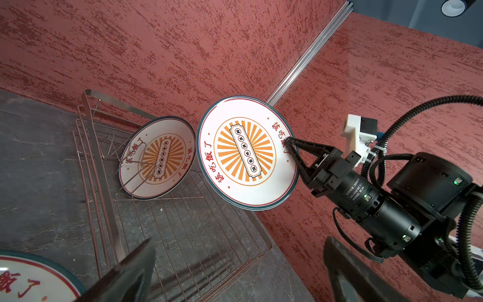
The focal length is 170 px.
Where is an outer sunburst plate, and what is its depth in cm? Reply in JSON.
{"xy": [247, 164], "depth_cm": 27.1}
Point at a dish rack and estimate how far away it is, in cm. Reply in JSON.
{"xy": [210, 237], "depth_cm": 43.6}
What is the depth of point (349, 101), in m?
0.725
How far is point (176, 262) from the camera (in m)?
0.323
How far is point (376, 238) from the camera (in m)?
0.237
